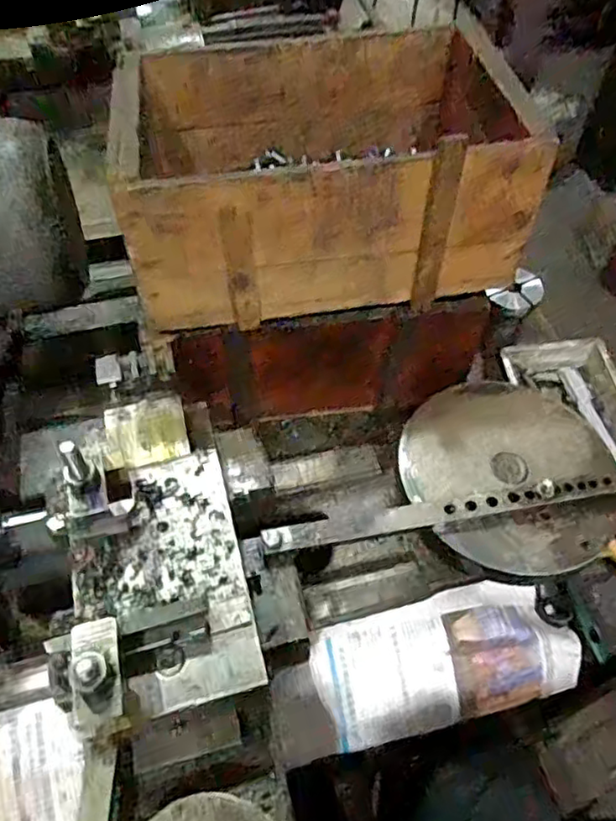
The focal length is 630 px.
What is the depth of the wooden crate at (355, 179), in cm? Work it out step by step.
Opposite edges: (110, 199), (556, 142)
Physical span ≈ 43.6 cm
Apparent span = √((556 − 110)² + (199 − 142)²) = 450 px
Depth = focal length × physical span ÷ apparent span = 630 × 43.6 ÷ 450 = 61.0 cm
